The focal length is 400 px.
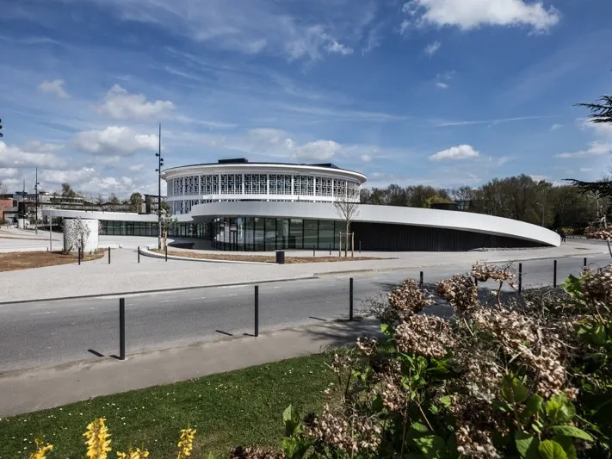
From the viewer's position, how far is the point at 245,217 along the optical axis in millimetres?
38893

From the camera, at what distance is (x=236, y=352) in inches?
315

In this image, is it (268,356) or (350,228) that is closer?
(268,356)

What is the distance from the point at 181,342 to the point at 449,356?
7.70 m

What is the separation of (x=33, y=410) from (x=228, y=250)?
116ft

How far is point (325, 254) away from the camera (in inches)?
1331

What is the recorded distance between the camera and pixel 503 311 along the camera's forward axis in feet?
5.62

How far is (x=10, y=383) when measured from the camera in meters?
6.41

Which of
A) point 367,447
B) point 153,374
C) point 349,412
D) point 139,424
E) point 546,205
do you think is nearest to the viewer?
point 367,447

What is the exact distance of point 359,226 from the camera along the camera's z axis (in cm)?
3924

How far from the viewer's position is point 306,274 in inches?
812

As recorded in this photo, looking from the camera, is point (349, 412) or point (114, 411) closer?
point (349, 412)

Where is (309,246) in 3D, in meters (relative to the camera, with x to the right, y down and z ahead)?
(0.32, 1.68, 38.77)

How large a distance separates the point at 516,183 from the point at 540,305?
8627 cm

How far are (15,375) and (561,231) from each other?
78159mm

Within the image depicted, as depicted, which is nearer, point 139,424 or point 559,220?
point 139,424

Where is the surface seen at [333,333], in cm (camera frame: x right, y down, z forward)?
(65, 247, 942)

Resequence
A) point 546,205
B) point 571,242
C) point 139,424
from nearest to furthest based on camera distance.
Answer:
point 139,424, point 571,242, point 546,205

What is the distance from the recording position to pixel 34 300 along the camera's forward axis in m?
13.3

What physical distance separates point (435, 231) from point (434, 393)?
38.4 meters

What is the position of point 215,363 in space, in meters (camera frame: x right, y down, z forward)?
(-1.69, 2.50, 7.35)

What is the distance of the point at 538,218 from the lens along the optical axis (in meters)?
73.9

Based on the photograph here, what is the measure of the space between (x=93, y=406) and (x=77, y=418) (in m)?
0.36
